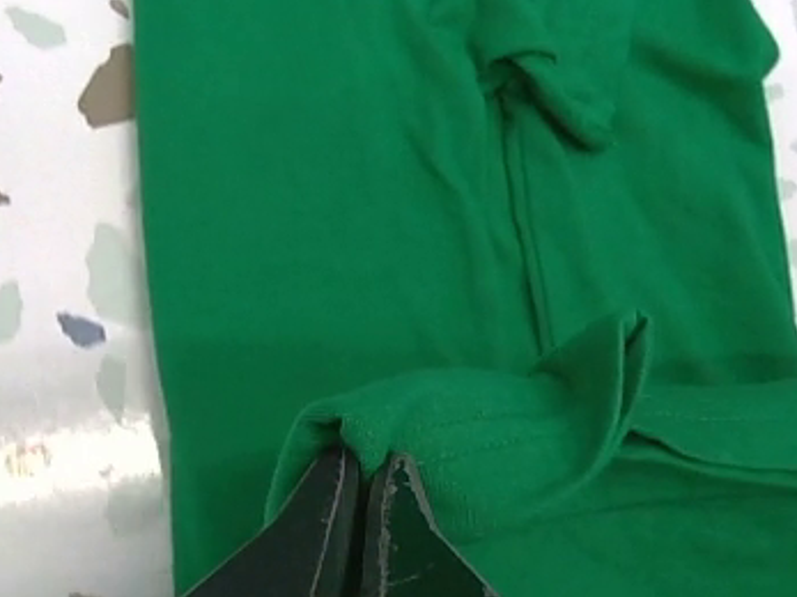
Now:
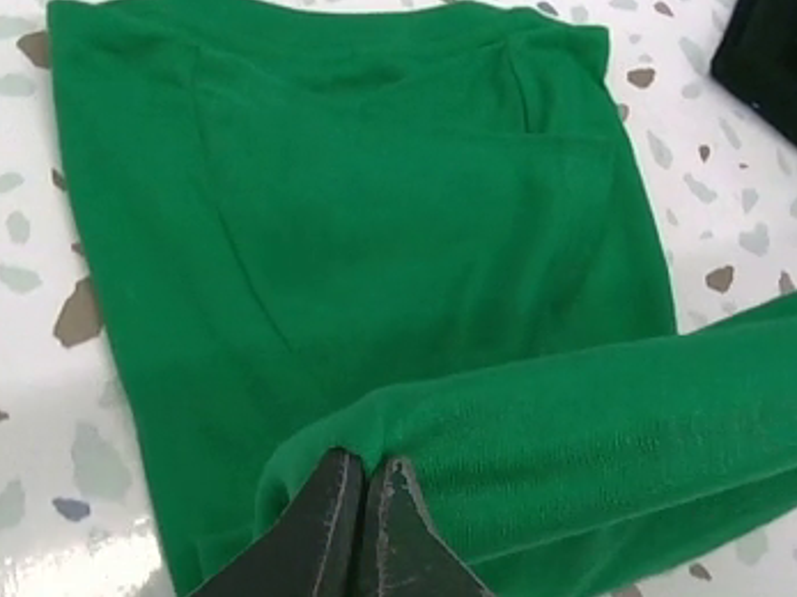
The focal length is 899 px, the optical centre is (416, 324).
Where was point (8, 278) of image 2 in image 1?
[24, 27]
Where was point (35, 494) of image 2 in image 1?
[35, 305]
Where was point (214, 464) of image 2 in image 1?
[268, 299]
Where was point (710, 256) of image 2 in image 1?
out of view
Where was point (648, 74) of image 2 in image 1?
out of view
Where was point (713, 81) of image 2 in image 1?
out of view
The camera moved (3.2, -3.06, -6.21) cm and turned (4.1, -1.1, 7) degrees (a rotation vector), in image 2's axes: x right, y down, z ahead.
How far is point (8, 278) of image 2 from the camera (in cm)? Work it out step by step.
Match in image 1: (24, 27)
Lens distortion: small
Without the rotation = (24, 27) rotated by (-4.1, 1.1, -7) degrees = (23, 146)
Disparity in y = 146 - 278 = -132 px
Pixels from centre = 146 - 324 = -178 px
Depth = (focal length * move down - pixels from centre * move ahead) / disparity = (899 * (-3.06) - (-178) * (-6.21)) / (-132) = (-2750.94 - 1105.38) / (-132) = -3856.32 / (-132) = 29.2 cm
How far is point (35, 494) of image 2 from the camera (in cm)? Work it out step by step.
Match in image 1: (35, 305)
Lens distortion: small
Without the rotation = (35, 305) rotated by (-4.1, 1.1, -7) degrees = (59, 414)
Disparity in y = 414 - 494 = -80 px
Pixels from centre = 414 - 324 = 90 px
Depth = (focal length * move down - pixels from centre * move ahead) / disparity = (899 * (-3.06) - 90 * (-6.21)) / (-80) = (-2750.94 - (-558.9)) / (-80) = -2192.04 / (-80) = 27.4 cm
